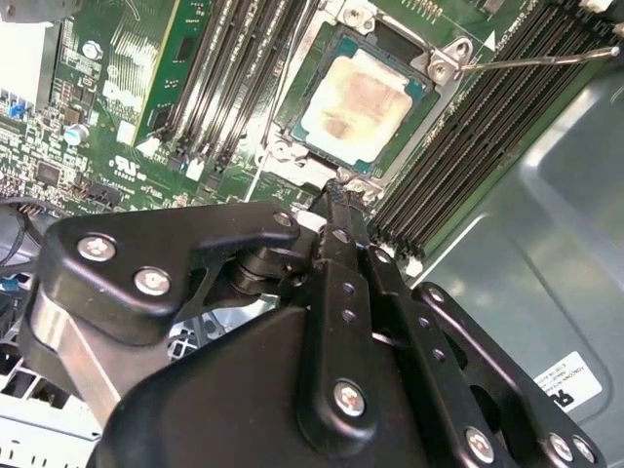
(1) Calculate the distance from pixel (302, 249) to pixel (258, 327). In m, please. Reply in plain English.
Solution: A string stretched from pixel (302, 249) to pixel (258, 327) would measure 0.042 m.
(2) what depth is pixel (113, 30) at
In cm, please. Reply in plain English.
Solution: The camera sees pixel (113, 30) at a depth of 17.2 cm.
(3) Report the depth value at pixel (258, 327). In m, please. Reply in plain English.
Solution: Seen from the camera, pixel (258, 327) lies at a depth of 0.076 m.
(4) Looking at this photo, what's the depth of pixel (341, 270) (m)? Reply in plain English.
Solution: Pixel (341, 270) has a depth from the camera of 0.098 m.
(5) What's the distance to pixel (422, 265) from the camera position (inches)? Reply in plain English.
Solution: Looking through the camera, pixel (422, 265) is about 9.0 in away.
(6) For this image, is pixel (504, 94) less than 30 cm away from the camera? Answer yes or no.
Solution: Yes
